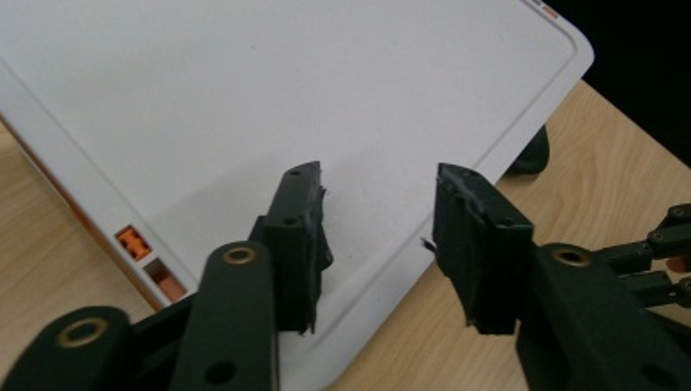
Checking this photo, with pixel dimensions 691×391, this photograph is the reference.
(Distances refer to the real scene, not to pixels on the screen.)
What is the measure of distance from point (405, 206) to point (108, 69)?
11.1cm

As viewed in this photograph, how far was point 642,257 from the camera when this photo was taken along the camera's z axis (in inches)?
9.48

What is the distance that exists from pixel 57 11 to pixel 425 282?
276mm

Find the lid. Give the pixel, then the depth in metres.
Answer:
(258, 73), 0.144 metres

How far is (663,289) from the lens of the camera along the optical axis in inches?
8.81

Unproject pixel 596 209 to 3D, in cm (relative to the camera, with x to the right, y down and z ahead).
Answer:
(26.1, 1.5, 40.0)

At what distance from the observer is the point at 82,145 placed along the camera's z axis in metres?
0.111

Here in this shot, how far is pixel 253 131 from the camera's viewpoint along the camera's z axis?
13.1cm

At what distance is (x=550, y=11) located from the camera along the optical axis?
0.713 feet

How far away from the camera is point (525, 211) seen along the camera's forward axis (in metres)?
0.372

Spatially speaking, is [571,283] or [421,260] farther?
[421,260]

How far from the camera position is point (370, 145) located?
5.58 inches

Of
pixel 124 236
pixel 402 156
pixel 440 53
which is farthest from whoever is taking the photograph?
pixel 440 53

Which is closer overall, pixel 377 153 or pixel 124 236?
pixel 124 236

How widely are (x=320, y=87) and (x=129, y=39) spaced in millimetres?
71

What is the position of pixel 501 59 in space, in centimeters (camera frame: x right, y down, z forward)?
(7.6, -6.6, 18.5)

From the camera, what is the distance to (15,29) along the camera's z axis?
123mm

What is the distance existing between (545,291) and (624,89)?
771 millimetres
